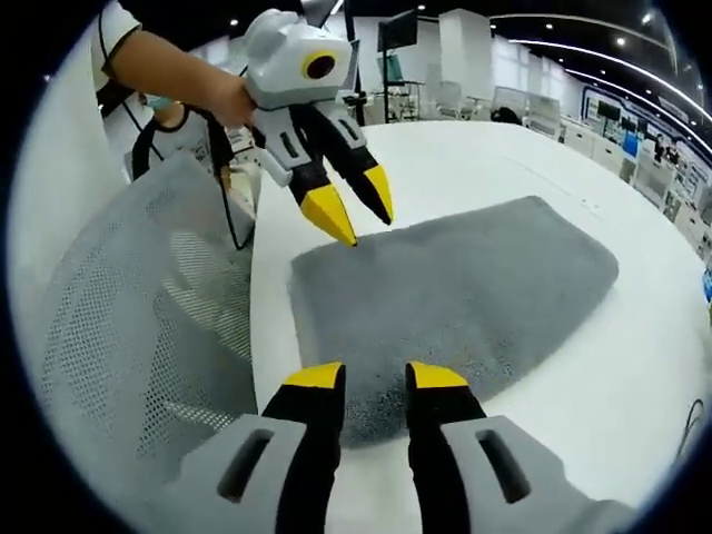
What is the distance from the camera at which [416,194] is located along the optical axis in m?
0.34

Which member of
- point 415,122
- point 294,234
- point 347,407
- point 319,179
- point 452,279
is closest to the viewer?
point 347,407

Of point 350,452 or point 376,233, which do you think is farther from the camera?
point 376,233

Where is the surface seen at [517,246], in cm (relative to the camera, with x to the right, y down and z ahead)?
(17.8, -1.7, 24.0)

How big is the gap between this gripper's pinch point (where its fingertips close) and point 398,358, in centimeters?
4.2

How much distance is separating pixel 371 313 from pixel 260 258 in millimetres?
154

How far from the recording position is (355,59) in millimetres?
639

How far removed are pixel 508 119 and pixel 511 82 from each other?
3222mm

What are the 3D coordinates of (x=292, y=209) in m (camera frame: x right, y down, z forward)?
(-0.115, -0.077, 0.342)

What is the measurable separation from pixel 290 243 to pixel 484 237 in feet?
0.77

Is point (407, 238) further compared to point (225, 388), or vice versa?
point (407, 238)

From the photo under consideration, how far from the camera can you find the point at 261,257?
10.43 inches

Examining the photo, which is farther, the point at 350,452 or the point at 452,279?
the point at 452,279

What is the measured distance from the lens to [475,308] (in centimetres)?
18.8

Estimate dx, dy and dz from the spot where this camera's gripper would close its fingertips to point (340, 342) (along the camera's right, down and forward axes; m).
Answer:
(-0.032, 0.009, 0.051)

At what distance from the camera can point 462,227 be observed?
0.27 metres

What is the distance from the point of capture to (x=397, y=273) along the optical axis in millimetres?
228

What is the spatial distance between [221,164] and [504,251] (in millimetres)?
1017

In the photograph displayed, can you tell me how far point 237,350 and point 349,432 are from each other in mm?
119

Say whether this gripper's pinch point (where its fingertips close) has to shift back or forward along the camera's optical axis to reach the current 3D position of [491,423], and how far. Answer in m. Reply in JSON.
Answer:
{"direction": "back", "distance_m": 0.076}

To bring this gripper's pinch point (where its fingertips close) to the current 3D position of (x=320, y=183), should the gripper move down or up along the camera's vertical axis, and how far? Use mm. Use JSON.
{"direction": "up", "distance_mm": 111}

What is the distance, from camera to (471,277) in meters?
0.21

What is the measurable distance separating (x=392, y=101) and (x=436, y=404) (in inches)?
99.05

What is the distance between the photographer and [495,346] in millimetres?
159

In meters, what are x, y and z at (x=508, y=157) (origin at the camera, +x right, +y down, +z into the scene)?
(0.353, -0.258, 0.473)

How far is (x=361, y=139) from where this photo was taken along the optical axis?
192 mm

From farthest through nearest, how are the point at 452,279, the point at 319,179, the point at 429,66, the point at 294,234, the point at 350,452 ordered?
the point at 429,66 → the point at 294,234 → the point at 452,279 → the point at 319,179 → the point at 350,452
